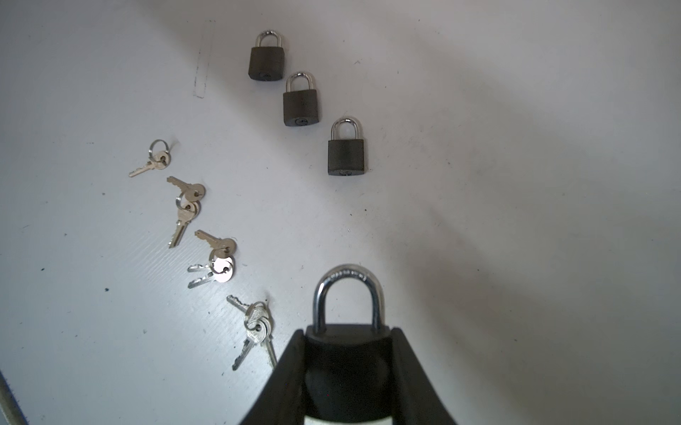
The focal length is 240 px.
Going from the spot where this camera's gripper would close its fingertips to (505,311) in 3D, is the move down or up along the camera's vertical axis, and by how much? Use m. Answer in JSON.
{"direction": "down", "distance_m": 0.026}

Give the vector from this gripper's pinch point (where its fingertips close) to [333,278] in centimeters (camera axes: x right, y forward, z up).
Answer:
(-0.5, 0.1, 2.3)

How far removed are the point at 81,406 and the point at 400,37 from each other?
0.404 meters

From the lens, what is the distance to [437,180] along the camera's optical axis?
210 millimetres

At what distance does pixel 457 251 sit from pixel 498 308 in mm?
49

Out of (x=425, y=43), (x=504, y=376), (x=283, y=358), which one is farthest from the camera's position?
(x=425, y=43)

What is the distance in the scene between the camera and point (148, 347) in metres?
0.189

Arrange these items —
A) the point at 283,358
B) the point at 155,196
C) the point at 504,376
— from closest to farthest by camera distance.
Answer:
the point at 283,358, the point at 504,376, the point at 155,196

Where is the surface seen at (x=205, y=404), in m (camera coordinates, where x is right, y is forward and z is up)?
(-0.108, 0.179, -0.139)

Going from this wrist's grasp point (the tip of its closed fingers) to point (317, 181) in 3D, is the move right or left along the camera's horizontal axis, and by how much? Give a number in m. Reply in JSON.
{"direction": "left", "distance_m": 0.027}

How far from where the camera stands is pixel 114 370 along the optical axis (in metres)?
0.187

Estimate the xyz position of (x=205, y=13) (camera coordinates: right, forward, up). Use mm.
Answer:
(-157, 261, 198)

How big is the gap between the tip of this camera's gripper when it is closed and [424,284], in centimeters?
11.5

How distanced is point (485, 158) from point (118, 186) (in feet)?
1.101

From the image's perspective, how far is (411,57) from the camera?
23.8 cm

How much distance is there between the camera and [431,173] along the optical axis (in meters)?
0.212

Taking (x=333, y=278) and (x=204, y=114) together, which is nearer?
(x=333, y=278)

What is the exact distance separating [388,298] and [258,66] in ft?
0.767

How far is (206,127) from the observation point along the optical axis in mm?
230

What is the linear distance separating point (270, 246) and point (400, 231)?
112 mm

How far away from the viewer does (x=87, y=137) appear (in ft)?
0.766

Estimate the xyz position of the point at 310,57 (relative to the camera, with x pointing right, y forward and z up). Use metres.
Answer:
(-0.039, 0.243, 0.142)

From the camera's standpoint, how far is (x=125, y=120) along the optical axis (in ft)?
0.773

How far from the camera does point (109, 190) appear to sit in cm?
22.0

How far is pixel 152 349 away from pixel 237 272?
8.4cm

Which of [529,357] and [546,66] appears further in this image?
[546,66]

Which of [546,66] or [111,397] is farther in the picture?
[546,66]
